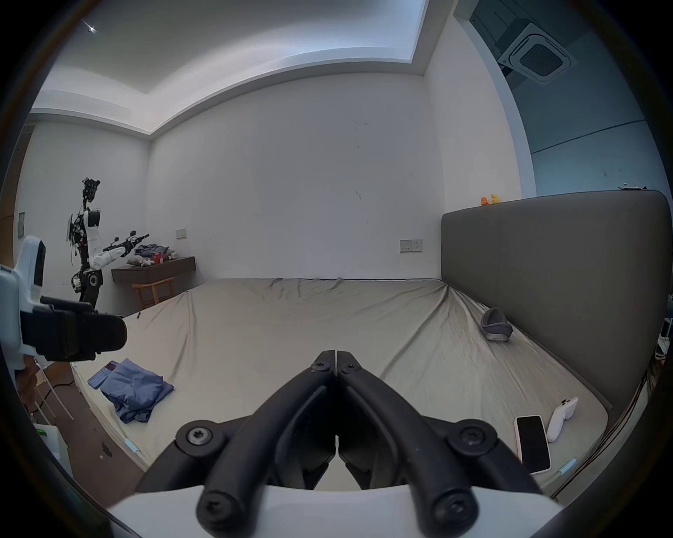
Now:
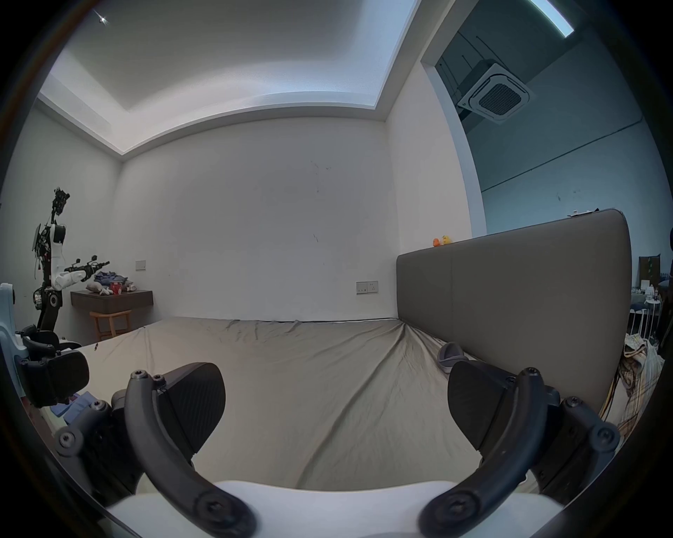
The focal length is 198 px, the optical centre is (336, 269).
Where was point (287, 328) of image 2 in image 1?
[329, 286]
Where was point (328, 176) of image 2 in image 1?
[368, 131]
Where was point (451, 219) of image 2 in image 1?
[500, 178]
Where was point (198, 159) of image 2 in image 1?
[229, 126]
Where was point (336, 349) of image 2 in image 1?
[379, 307]
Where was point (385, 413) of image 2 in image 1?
[426, 375]
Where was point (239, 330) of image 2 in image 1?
[281, 288]
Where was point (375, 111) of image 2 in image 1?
[412, 65]
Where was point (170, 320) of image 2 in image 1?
[213, 283]
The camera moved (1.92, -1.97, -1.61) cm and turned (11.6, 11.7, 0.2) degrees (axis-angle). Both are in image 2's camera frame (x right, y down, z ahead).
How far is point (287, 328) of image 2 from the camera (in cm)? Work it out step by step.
Match in image 1: (329, 286)
Lens distortion: small
With the camera's turn undone = (329, 286) rotated by (-11.6, -11.7, -0.2) degrees = (287, 329)
Shift in y = 329 - 328 = 1 px, too small to triangulate
Depth ~ 129.0 cm
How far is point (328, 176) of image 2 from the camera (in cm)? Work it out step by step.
Match in image 1: (368, 131)
Lens distortion: too large to triangulate
Depth ~ 154.6 cm
